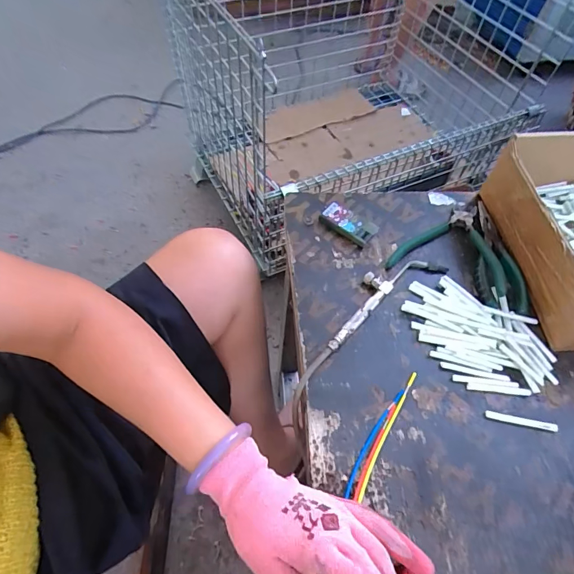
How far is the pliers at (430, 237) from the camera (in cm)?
46.9
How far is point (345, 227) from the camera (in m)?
0.485
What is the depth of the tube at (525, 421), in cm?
38.0
